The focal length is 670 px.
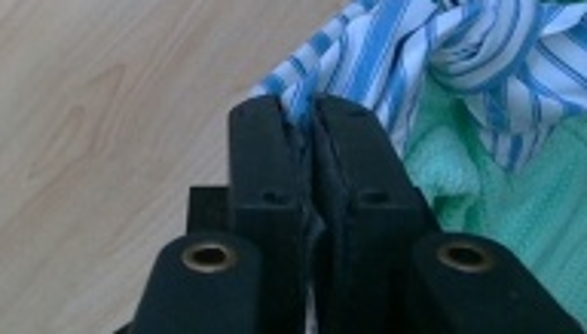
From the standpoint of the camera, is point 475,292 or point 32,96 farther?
point 32,96

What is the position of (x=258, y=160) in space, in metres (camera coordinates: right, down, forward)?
(-0.005, -0.001, 0.087)

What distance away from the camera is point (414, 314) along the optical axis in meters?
0.07

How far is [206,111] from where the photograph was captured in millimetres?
268

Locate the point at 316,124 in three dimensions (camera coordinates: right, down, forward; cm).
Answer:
(0.3, -0.6, 9.7)

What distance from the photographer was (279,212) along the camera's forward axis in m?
0.08

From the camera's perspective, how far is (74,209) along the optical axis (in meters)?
0.26

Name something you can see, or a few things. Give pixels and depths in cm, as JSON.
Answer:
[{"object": "knot", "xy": [481, 29], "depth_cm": 11.3}]

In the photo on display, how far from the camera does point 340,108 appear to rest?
0.10 meters

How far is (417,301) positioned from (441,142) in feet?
0.25

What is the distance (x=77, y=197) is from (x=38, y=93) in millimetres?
53

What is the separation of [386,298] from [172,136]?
0.645 ft

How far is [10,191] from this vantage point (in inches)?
10.19

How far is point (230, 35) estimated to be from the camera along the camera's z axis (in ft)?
0.92

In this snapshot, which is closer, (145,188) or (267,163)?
(267,163)

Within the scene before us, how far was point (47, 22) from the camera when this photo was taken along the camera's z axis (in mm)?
289

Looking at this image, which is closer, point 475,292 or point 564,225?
point 475,292

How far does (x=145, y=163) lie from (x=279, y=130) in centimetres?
17.5
